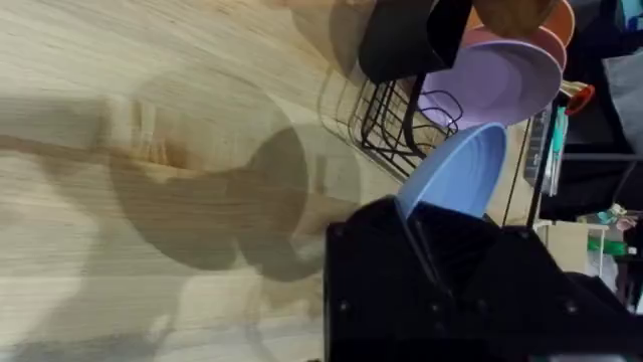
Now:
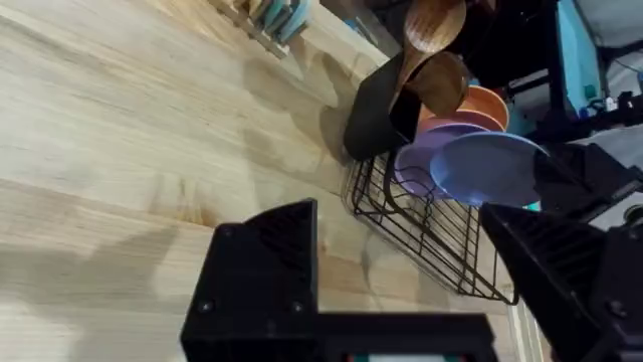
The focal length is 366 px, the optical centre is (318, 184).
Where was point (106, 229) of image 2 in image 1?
[30, 175]
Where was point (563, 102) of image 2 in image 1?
[616, 6]
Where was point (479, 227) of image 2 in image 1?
hidden
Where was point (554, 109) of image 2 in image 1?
[602, 16]
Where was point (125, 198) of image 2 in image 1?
[53, 131]
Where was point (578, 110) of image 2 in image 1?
[627, 19]
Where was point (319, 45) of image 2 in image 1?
out of view
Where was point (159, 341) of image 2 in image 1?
[116, 306]
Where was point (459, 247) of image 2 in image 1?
hidden
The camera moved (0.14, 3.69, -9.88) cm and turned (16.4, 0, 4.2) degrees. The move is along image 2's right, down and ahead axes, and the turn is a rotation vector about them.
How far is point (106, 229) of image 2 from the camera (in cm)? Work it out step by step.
Match in image 1: (30, 175)
Lens distortion: small
Corrected for the turn = (30, 175) rotated by (-16.4, 0, -4.2) degrees = (21, 304)
Shift in x = 21 - 106 = -85 px
Pixels from centre = 21 - 318 = -297 px
Depth = (focal length * move right - pixels from centre * move ahead) / shift = (366 * 0.14 - (-297) * (-9.88)) / (-85) = (51.24 - 2934.36) / (-85) = -2883.12 / (-85) = 33.9 cm
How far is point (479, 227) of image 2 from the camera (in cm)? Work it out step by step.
Match in image 1: hidden, so can't triangulate
Depth: about 83.6 cm
